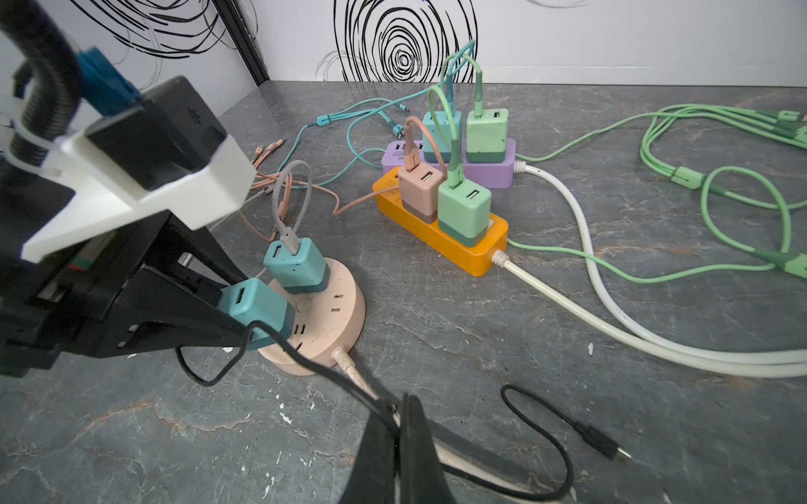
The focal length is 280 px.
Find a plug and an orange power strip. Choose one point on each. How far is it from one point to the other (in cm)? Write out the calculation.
Plug: at (301, 271), depth ~ 23.5 cm
Orange power strip: at (475, 259), depth ~ 25.2 cm
Gap across the image ~ 15.0 cm
Depth gap = 25.2 - 23.5 = 1.7 cm
Distance = sqrt(gap across the image**2 + depth gap**2) = sqrt(15.0**2 + 1.7**2) = 15.1 cm
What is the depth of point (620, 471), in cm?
17.0
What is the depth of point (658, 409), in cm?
18.3
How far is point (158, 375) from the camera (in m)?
0.279
